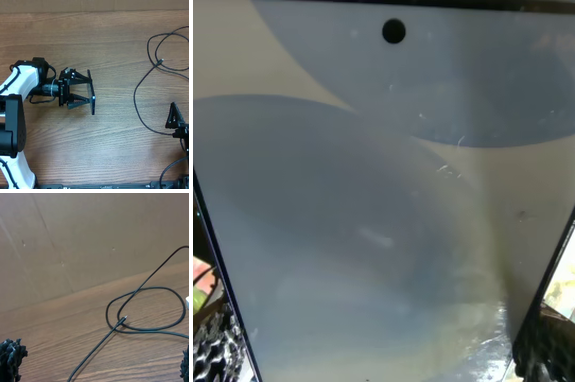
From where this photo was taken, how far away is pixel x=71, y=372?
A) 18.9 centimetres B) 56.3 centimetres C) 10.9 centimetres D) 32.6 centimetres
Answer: D) 32.6 centimetres
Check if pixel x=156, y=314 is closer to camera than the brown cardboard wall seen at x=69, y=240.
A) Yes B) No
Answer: A) Yes
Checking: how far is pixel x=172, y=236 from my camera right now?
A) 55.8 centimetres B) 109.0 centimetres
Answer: A) 55.8 centimetres
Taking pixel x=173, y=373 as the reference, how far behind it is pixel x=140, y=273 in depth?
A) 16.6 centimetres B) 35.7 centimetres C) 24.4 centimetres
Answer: B) 35.7 centimetres
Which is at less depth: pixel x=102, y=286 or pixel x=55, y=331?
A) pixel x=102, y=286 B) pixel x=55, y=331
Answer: B) pixel x=55, y=331
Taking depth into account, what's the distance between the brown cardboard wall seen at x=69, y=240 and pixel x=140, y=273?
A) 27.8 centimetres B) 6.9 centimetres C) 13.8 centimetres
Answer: A) 27.8 centimetres
